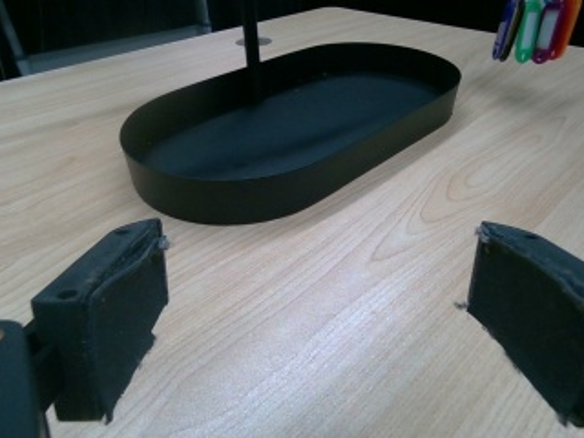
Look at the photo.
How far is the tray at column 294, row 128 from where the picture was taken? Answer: It's about 0.324 m away.
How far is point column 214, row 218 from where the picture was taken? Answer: It's about 0.226 m away.
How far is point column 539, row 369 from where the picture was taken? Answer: It's about 0.076 m away.
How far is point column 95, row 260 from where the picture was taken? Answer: It's about 0.073 m away.
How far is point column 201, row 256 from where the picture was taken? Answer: It's about 0.209 m away.
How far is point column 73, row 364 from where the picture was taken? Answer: It's about 0.065 m away.
